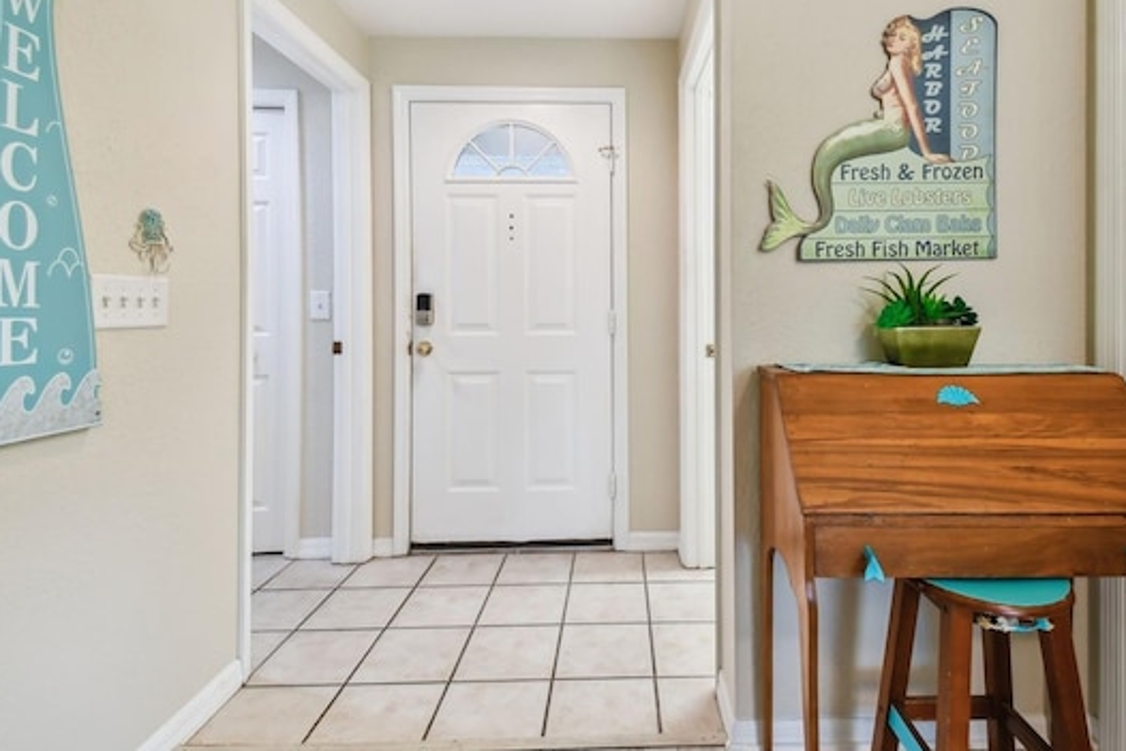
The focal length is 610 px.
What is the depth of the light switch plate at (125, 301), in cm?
140.3
